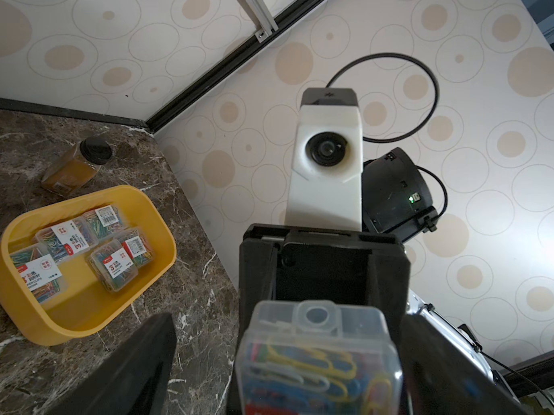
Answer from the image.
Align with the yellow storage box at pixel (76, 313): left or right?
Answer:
Left
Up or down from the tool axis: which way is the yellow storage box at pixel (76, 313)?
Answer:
Down
